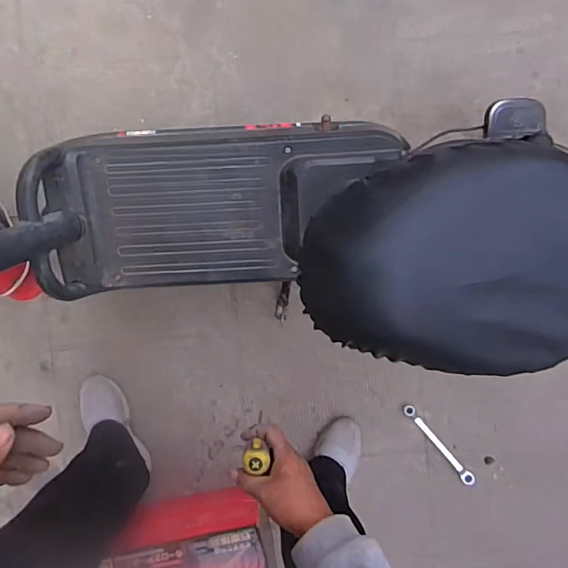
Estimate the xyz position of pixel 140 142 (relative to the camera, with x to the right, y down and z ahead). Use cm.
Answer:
(-22.2, -22.0, 77.7)

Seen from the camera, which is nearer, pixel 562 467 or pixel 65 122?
pixel 65 122

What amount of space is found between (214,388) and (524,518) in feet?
2.594

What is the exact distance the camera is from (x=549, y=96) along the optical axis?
1.118 meters

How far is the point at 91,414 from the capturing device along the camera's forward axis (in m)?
1.031

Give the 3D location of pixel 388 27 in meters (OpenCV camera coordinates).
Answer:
(0.226, -0.554, 1.080)

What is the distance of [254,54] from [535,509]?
1218 millimetres

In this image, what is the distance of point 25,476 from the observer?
38.1 cm

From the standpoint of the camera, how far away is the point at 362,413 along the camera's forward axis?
1.099 meters

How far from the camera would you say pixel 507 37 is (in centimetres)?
112.0

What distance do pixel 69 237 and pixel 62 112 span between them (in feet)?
1.431

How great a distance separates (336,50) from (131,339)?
2.480 feet

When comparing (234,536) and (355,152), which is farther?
(234,536)

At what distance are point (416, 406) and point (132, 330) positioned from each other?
2.096 feet

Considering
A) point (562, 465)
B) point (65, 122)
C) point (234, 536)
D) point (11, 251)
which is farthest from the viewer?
point (562, 465)

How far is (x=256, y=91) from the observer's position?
42.20 inches

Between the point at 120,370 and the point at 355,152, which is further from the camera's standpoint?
the point at 120,370

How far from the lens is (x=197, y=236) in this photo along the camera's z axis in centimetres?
81.2

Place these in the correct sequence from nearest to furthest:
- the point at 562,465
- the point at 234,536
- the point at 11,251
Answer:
the point at 11,251 < the point at 234,536 < the point at 562,465

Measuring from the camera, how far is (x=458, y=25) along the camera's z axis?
1.100m

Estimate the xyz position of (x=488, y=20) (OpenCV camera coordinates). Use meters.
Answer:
(0.453, -0.583, 1.107)

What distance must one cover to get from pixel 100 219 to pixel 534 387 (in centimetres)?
99.7

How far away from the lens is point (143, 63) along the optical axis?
105.6 cm
